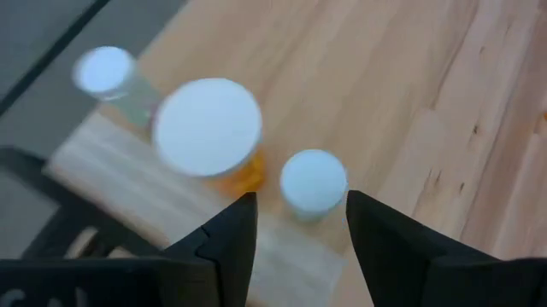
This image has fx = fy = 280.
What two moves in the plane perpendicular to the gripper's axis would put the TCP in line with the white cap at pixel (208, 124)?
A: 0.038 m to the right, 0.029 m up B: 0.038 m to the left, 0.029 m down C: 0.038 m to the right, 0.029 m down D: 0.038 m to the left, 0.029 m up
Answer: D
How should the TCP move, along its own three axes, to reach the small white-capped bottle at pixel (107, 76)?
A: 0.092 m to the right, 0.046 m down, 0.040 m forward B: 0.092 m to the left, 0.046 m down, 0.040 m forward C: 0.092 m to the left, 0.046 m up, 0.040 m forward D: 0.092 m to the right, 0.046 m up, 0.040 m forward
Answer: C
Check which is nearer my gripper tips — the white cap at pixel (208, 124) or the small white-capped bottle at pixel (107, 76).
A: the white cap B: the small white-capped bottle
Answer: A
